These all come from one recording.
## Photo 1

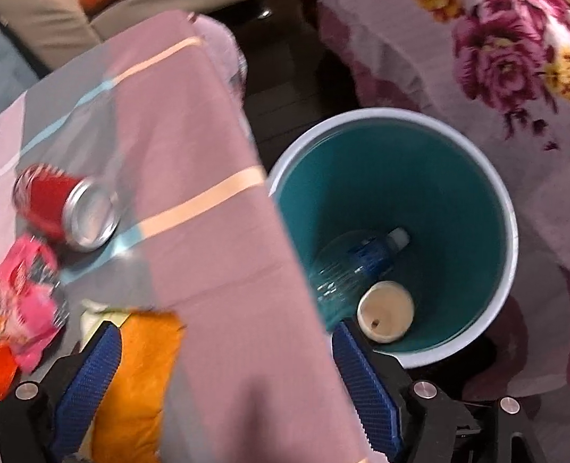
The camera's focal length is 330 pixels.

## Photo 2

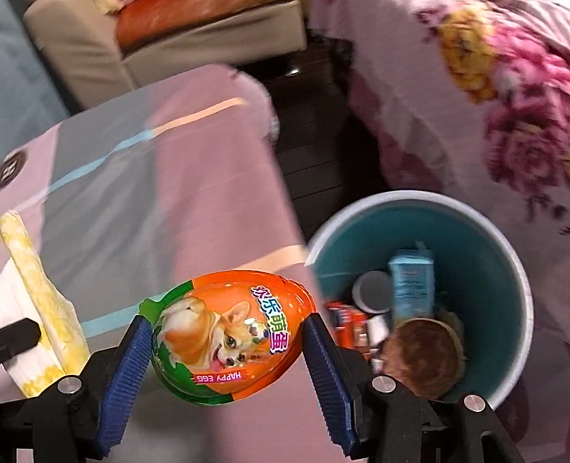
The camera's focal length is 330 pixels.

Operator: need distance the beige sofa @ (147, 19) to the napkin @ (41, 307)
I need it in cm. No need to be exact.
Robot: From the beige sofa @ (147, 19) to the napkin @ (41, 307) it is 109 cm.
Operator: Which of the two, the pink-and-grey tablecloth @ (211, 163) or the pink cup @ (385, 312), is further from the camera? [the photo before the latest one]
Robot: Seen from the camera, of the pink-and-grey tablecloth @ (211, 163) and the pink cup @ (385, 312) the further one is the pink cup.
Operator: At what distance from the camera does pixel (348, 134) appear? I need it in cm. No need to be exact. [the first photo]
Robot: Pixel (348, 134) lies at roughly 32 cm from the camera.
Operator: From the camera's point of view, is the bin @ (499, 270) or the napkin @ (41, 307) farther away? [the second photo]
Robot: Of the napkin @ (41, 307) and the bin @ (499, 270), the more distant from the viewpoint is the bin.
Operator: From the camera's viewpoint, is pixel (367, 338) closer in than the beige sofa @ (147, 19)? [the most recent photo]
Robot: yes
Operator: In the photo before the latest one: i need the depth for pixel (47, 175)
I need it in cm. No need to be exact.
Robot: The distance from the camera to pixel (47, 175) is 20 cm.
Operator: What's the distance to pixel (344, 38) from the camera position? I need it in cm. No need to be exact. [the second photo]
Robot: The z-distance from the camera to pixel (344, 38) is 57 cm.
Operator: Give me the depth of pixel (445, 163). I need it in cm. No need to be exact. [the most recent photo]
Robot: Measured from the camera, pixel (445, 163) is 45 cm away.
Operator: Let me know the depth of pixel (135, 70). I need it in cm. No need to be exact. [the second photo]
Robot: Looking through the camera, pixel (135, 70) is about 95 cm away.
